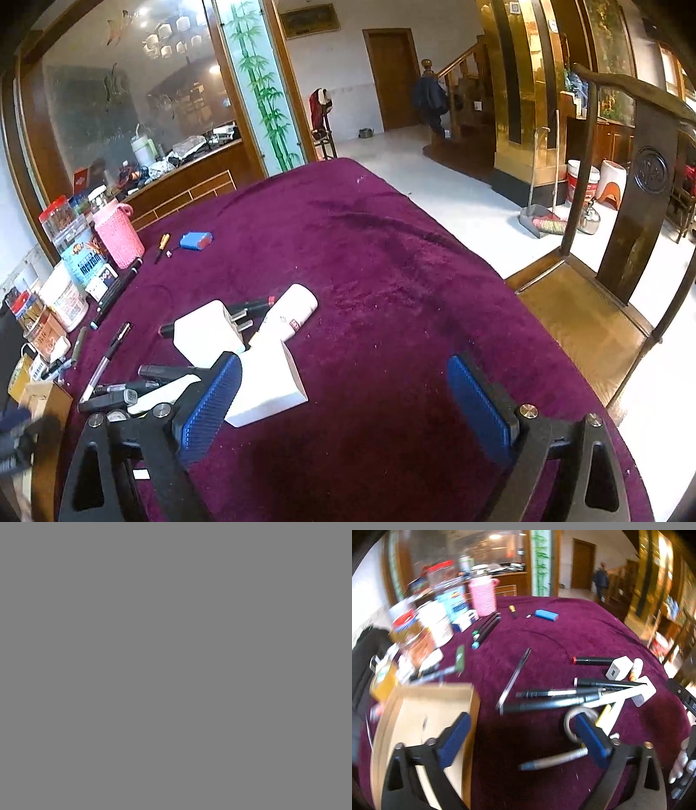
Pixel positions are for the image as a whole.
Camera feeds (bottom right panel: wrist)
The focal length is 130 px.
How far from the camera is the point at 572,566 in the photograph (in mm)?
3066

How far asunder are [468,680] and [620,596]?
356.9 cm

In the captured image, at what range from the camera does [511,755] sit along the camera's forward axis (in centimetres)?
14.6

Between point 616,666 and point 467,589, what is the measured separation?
1140 millimetres

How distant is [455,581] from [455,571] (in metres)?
0.042

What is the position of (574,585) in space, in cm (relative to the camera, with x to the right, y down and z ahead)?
(180.9, -315.5, 360.9)

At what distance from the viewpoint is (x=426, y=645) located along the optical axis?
246 millimetres

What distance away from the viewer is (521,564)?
83.2 centimetres

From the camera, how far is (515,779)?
0.125 m

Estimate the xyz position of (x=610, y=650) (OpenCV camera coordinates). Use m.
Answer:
(0.223, -0.061, 0.279)

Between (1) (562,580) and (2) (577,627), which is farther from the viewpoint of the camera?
(1) (562,580)

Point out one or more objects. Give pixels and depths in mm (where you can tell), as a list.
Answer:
- cream pen (554, 761): 133 mm
- tape roll (569, 724)
- purple cloth (567, 633): 326 mm
- cardboard box (423, 724): 162 mm

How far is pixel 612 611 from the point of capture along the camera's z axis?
207.3 centimetres

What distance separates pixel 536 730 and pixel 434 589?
0.452 metres

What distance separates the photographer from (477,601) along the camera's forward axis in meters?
0.364

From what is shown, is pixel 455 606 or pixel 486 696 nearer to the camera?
pixel 486 696

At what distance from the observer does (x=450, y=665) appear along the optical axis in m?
0.257

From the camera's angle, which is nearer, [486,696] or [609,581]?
[486,696]
